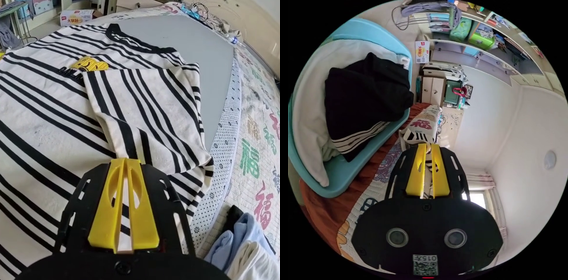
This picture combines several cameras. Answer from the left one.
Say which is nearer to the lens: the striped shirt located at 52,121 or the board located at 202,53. striped shirt
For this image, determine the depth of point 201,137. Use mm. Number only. 241
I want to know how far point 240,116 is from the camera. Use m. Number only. 0.338
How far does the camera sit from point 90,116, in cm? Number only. 19.9
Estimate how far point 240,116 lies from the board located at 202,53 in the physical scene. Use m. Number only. 0.277
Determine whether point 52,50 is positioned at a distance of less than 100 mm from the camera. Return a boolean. False
